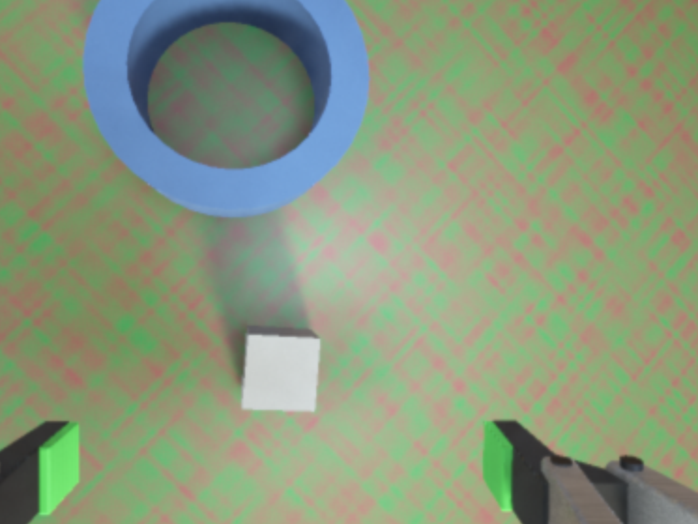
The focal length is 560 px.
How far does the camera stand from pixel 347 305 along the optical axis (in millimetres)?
263

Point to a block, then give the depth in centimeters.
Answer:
(279,369), 22.8 centimeters

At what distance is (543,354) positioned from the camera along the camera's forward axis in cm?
28.4

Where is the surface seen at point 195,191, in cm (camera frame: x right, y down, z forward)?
(-5.7, -2.6, 20.2)

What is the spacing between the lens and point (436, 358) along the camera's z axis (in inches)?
10.74

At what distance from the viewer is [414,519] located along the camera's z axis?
272mm

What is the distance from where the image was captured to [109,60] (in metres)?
0.195

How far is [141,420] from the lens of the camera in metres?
0.246

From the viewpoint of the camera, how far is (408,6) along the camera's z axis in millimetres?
267

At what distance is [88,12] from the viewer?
0.780ft
